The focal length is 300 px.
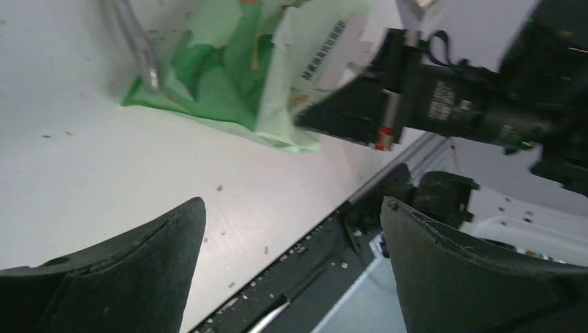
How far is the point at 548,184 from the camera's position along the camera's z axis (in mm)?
600

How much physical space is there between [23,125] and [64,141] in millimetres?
29

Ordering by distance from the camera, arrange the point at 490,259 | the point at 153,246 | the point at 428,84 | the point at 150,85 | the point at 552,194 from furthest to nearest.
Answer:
the point at 552,194, the point at 150,85, the point at 428,84, the point at 153,246, the point at 490,259

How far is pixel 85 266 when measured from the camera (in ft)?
0.22

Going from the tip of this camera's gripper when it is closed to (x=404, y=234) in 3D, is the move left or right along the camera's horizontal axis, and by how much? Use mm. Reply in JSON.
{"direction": "right", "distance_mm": 44}

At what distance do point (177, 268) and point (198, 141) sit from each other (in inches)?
9.45

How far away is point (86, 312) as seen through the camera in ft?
0.21

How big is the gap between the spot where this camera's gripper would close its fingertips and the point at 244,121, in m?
0.17

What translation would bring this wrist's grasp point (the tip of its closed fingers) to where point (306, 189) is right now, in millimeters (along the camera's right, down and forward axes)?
(18, 14, 278)

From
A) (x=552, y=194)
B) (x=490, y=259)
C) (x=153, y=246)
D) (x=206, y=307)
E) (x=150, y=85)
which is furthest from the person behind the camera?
(x=552, y=194)

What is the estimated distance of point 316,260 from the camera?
1.409ft

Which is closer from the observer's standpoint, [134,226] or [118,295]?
[118,295]

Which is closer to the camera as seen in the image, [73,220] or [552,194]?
[73,220]

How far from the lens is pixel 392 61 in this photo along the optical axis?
0.24 m

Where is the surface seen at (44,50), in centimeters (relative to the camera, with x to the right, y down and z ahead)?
(-21.7, -10.1, 25.4)

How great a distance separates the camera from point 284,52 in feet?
1.00

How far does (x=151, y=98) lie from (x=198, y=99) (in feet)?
0.14

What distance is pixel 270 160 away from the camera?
0.39 m

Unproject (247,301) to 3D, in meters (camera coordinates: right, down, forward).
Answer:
(-0.058, 0.163, 0.361)

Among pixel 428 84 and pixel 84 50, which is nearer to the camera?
pixel 428 84

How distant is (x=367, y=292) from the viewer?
496 mm

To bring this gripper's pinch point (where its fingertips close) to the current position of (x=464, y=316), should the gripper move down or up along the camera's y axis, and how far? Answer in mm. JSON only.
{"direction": "down", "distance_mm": 20}

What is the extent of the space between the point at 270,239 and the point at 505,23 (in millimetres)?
556

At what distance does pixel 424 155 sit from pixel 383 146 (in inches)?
16.50

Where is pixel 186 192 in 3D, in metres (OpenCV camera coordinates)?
(-0.118, 0.027, 0.324)

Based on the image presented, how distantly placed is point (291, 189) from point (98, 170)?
0.23 meters

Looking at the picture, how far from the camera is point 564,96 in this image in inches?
7.78
